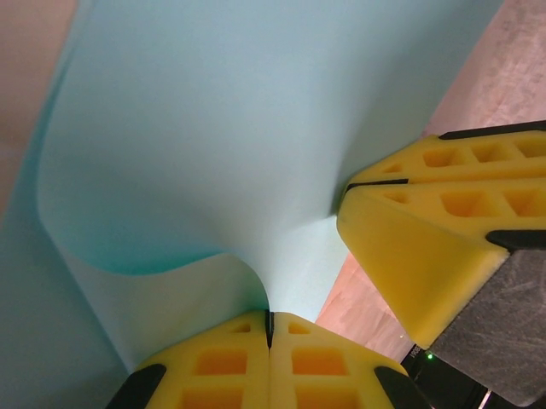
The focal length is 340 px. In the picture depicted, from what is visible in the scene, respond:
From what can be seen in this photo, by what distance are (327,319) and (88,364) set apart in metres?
0.100

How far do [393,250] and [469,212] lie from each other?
2.1cm

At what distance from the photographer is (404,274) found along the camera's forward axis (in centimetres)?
8.0

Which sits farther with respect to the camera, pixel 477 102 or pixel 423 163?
pixel 477 102

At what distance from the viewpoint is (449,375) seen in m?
0.374

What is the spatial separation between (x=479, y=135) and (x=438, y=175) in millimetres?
26

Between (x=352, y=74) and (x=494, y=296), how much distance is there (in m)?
0.057

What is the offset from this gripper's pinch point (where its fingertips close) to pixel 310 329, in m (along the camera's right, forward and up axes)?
(0.009, -0.015, 0.005)

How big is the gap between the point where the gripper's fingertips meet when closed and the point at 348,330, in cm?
8.6

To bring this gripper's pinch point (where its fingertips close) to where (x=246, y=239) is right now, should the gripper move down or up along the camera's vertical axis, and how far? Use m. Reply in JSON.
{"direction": "up", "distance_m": 0.027}

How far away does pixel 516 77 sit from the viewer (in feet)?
0.634

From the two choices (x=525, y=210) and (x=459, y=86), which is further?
(x=459, y=86)

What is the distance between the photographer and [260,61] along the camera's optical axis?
0.186 feet

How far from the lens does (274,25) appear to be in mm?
55

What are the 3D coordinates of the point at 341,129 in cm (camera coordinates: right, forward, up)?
(1.8, 8.2, 1.9)

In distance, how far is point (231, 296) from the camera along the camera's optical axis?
8.0cm

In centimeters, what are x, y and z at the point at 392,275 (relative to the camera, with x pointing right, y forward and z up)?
(3.1, 8.3, -1.7)

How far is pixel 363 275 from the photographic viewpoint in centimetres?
14.8

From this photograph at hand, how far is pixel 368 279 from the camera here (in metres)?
0.155

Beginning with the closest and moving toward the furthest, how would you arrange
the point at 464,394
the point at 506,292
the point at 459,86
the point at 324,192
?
the point at 506,292, the point at 324,192, the point at 459,86, the point at 464,394

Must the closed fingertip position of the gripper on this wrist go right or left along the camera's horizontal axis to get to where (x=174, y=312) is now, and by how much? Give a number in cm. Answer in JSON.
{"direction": "left", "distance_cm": 2.0}

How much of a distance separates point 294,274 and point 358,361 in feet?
0.121

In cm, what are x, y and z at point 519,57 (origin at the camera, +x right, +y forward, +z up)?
(13.8, 18.2, 8.2)

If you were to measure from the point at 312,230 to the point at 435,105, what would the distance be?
70mm

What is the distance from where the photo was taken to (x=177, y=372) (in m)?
0.061

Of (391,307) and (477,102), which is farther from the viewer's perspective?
(477,102)

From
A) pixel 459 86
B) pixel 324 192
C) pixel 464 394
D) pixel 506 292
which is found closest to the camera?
pixel 506 292
